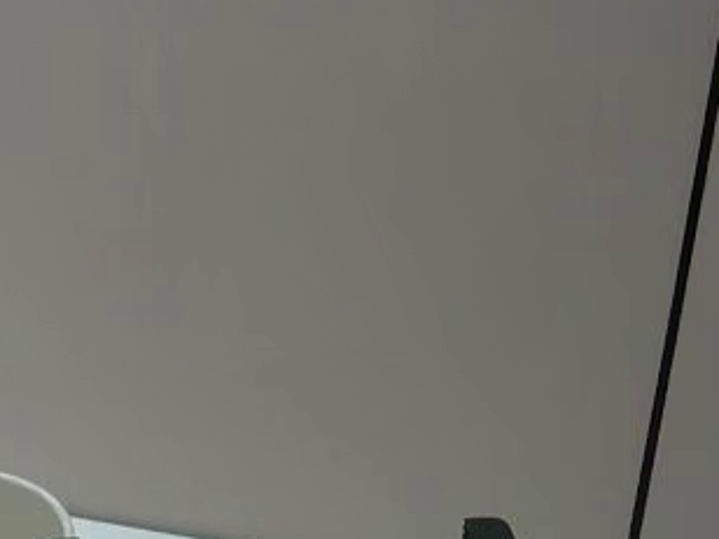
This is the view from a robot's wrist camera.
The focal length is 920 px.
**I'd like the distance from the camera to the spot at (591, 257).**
Roughly 35.2 centimetres.

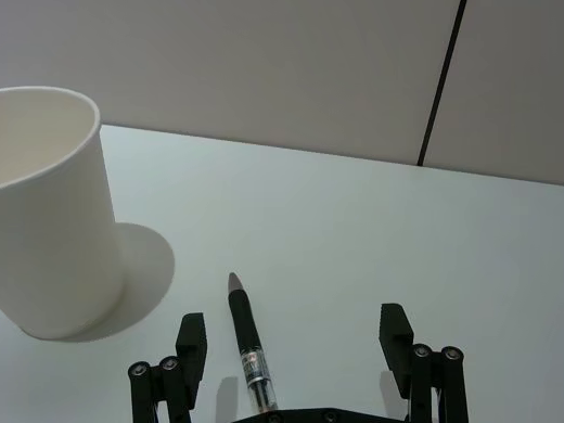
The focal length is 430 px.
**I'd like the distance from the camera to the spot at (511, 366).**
Roughly 23.2 centimetres.

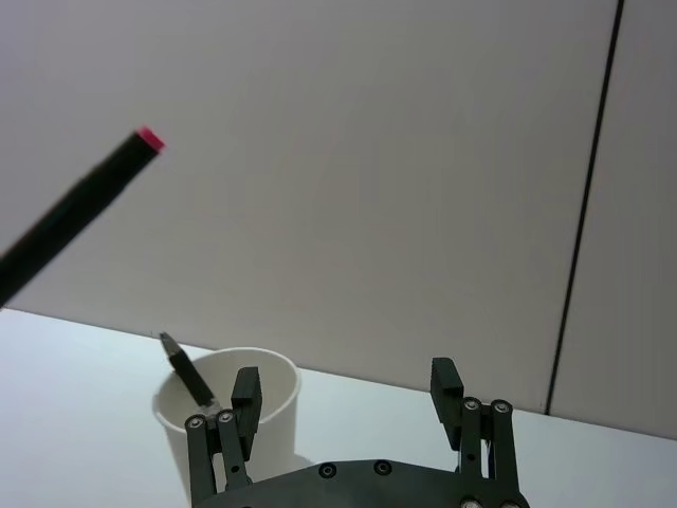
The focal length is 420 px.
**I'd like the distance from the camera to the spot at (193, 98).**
Roughly 40.2 centimetres.

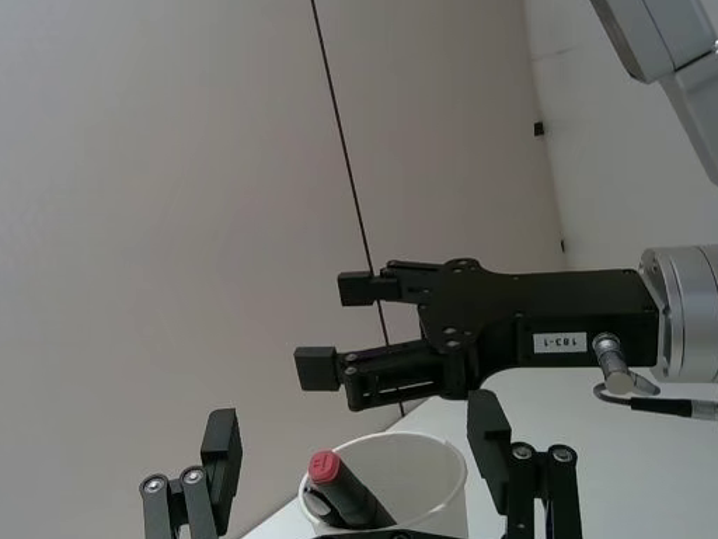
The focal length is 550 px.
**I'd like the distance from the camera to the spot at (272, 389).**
Roughly 46.7 centimetres.

